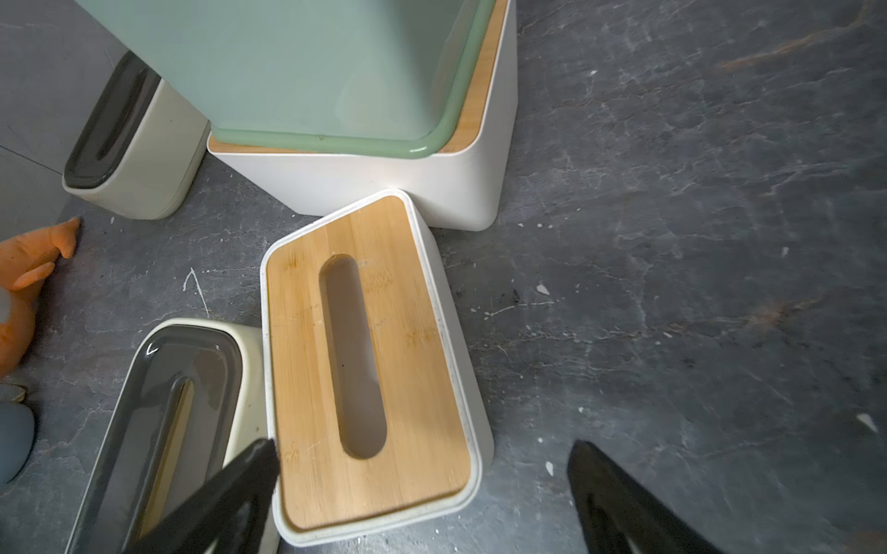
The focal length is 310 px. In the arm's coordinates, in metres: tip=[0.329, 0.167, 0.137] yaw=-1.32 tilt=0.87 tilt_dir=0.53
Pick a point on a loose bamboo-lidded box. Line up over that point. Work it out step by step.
Loose bamboo-lidded box: pixel (365, 365)
Spot straight below the gripper: (471, 435)
Error right in the picture ≈ -0.064 m
Error up in the picture ≈ 0.034 m
Picture right, in the arm's axes = (cos(yaw), sin(yaw)) = (cos(-1.32), sin(-1.32)) = (0.248, -0.969)
Picture up, in the arm's axes = (-sin(yaw), cos(yaw)) = (0.969, 0.248)
Move = error right × picture right + error up × picture up = -0.064 × (0.248, -0.969) + 0.034 × (0.969, 0.248) = (0.017, 0.070) m
Target = tip + move = (0.329, 0.167) + (0.017, 0.070) = (0.346, 0.237) m
Distance to move = √(0.017² + 0.070²) = 0.072 m
Lined up already (within 0.02 m)? 0.072 ≥ 0.02, so no
